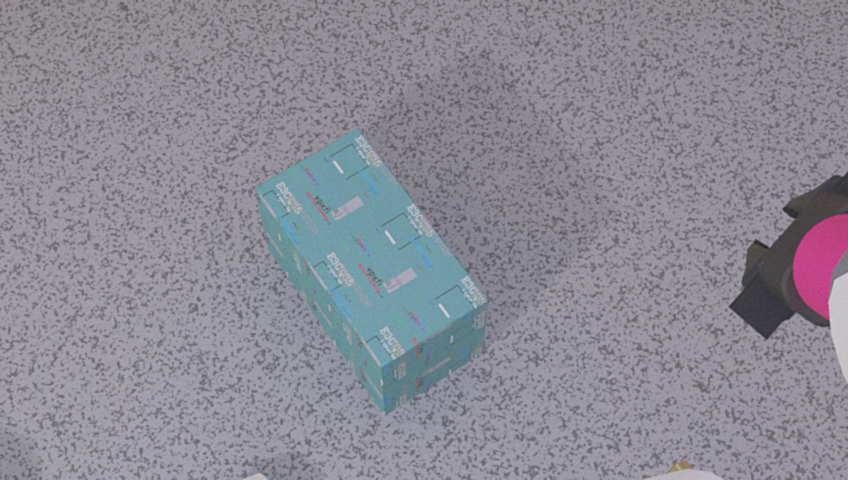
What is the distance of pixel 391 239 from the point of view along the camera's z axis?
805mm

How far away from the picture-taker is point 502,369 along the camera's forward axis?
859 millimetres

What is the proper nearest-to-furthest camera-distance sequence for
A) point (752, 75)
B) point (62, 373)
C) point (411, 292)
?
point (411, 292) < point (62, 373) < point (752, 75)

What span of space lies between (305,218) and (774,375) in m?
0.284

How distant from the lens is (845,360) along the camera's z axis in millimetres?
537

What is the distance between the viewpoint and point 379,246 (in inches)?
31.62

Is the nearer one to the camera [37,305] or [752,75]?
[37,305]

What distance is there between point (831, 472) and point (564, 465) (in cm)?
14.9

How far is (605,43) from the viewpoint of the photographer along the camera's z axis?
37.53 inches

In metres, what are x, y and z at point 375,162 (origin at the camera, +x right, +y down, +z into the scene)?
(-0.027, -0.043, 0.825)

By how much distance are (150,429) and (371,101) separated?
0.809 ft

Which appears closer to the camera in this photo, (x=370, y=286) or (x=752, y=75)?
(x=370, y=286)

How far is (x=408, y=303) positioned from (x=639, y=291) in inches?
6.41

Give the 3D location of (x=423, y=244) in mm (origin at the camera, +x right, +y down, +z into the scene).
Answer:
(0, 2, 804)

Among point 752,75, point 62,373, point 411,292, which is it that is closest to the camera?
point 411,292

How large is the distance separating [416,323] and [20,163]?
0.292 m

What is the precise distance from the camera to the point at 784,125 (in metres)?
0.928

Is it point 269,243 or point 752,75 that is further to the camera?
point 752,75

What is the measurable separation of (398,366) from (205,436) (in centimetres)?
12.9

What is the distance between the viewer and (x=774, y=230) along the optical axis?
89.7cm

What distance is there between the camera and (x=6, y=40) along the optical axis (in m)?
0.954

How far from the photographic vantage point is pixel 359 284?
794 millimetres

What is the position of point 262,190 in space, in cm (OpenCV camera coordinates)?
(-8.9, -2.7, 81.8)
